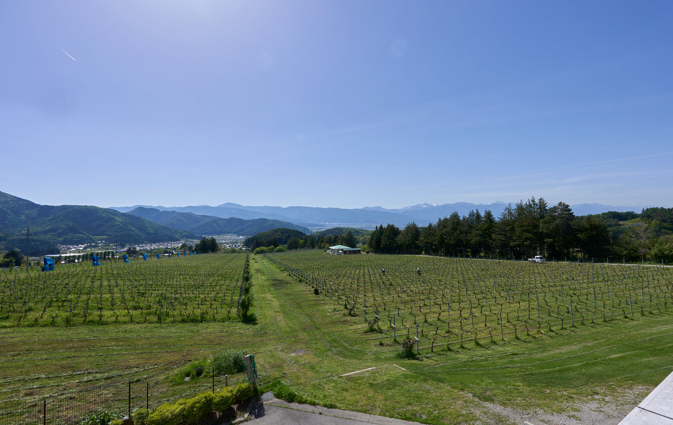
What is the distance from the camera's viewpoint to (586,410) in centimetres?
818

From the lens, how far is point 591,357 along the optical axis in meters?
12.1

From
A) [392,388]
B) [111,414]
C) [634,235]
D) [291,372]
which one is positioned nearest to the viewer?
[111,414]

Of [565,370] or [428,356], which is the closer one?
[565,370]

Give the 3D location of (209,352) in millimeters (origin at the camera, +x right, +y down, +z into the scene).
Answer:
(-6715, 7379, 14906)

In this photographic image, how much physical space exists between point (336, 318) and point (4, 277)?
5850cm

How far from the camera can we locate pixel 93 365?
1307 cm

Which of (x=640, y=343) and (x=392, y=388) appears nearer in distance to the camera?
(x=392, y=388)

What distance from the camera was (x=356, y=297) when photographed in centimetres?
2759

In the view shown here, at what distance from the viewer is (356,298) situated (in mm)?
26953

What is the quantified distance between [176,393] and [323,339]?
840 centimetres

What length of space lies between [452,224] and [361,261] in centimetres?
2885

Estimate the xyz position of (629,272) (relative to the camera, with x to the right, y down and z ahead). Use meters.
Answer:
(36.46, 7.48, 35.12)

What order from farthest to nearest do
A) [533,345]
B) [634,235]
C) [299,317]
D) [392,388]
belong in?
1. [634,235]
2. [299,317]
3. [533,345]
4. [392,388]

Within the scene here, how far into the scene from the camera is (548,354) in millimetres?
12586

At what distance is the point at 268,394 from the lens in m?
9.57

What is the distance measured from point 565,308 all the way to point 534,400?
1557 cm

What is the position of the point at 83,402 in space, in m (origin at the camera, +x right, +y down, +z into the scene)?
(-8.43, 6.32, 9.39)

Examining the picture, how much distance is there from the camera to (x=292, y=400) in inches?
357

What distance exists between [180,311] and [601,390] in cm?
2508

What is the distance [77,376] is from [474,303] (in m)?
25.0

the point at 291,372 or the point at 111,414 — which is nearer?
the point at 111,414

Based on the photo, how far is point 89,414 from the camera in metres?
8.33
